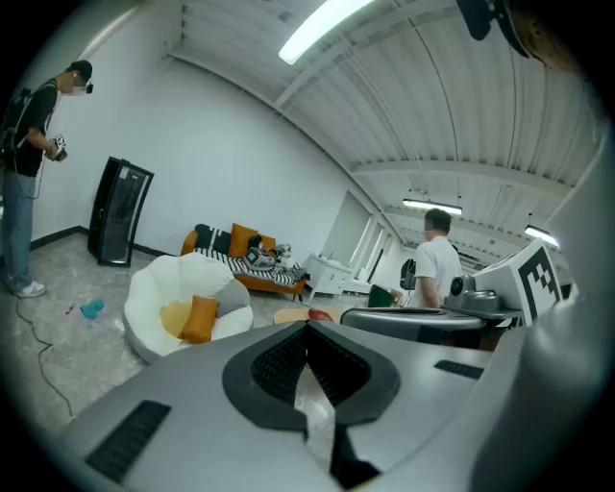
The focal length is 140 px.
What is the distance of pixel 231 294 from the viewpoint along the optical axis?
103.5 cm

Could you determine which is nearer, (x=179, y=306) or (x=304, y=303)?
(x=179, y=306)

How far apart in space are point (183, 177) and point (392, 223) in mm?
5582

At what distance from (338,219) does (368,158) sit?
1.465 metres

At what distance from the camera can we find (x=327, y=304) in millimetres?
2858

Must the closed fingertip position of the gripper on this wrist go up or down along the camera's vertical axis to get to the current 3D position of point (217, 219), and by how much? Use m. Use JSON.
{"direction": "up", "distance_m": 0.450}

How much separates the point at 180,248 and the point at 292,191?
1977mm

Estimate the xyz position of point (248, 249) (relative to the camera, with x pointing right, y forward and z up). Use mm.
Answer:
(-812, 1956, -31)

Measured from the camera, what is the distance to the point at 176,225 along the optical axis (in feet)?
5.147

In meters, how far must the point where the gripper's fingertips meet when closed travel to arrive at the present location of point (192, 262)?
1.240

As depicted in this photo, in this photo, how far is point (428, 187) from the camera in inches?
87.82

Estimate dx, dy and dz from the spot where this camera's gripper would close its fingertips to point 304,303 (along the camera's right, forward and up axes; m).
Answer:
(-0.046, 2.327, -0.926)

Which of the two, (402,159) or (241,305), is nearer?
(241,305)

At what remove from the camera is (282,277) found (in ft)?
6.692

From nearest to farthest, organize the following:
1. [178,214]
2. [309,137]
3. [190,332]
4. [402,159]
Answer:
[190,332] < [178,214] < [402,159] < [309,137]

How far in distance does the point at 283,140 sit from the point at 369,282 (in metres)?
5.213

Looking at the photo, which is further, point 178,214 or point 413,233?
point 413,233

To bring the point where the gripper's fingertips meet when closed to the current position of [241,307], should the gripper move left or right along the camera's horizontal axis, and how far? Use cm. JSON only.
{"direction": "left", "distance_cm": 51.0}

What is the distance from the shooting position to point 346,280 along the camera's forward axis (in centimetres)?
325.5

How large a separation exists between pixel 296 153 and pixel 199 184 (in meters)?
1.622

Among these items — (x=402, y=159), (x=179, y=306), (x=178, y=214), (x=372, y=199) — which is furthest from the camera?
(x=372, y=199)

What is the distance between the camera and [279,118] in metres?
1.896

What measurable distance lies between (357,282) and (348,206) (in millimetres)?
2444

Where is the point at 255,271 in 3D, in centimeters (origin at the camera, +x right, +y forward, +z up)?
(-65.2, 178.1, -31.1)

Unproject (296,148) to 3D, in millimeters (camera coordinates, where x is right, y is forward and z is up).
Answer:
(-170, 2224, 1707)

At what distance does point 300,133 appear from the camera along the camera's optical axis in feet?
7.111

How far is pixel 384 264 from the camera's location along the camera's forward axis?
544.5cm
